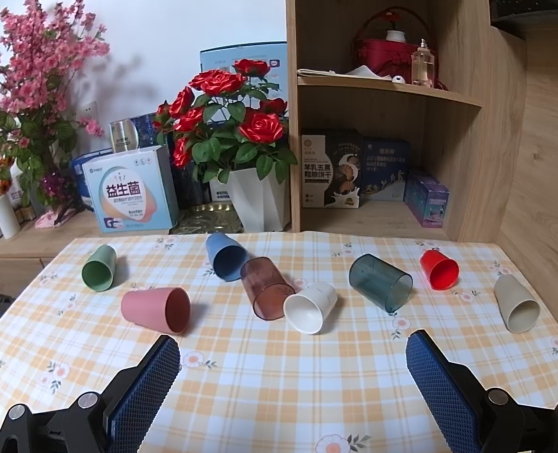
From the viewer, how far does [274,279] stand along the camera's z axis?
436 millimetres

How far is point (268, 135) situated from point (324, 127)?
1.426 feet

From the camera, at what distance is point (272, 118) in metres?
0.54

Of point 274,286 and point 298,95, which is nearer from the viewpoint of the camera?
point 274,286

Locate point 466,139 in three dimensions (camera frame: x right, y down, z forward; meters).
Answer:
(0.447, -0.225, 0.582)

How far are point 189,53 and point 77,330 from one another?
2.871 ft

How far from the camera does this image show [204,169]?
2.073ft

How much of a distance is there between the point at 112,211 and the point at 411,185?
92.1 cm

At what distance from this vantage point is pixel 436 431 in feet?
0.80

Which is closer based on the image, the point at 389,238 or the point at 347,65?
the point at 389,238

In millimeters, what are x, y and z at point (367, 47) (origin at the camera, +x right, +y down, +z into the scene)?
(230, -494, 666)

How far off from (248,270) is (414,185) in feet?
1.97

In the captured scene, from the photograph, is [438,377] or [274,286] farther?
[274,286]

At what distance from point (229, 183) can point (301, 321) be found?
1.218ft

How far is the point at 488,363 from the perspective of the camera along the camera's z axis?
320 mm

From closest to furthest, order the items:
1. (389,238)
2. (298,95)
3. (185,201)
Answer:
(298,95) < (389,238) < (185,201)

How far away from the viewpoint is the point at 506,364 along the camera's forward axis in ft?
1.02

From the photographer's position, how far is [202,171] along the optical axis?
63.5 cm

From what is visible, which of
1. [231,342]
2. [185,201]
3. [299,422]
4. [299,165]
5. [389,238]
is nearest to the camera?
[299,422]

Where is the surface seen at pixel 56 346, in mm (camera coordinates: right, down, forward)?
(-408, 200, 382)

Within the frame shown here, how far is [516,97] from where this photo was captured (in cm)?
45.1

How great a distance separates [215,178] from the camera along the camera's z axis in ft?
3.05

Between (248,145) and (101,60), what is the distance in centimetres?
84.4
